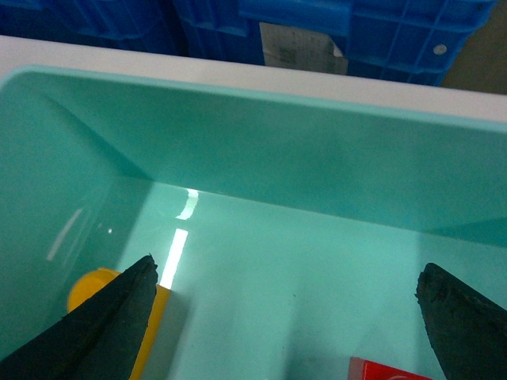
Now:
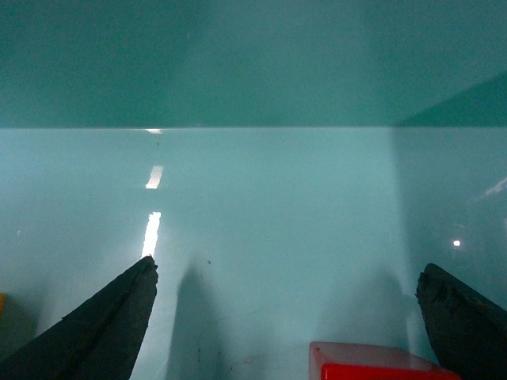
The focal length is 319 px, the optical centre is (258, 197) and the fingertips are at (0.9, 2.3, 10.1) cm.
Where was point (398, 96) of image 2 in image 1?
[430, 212]
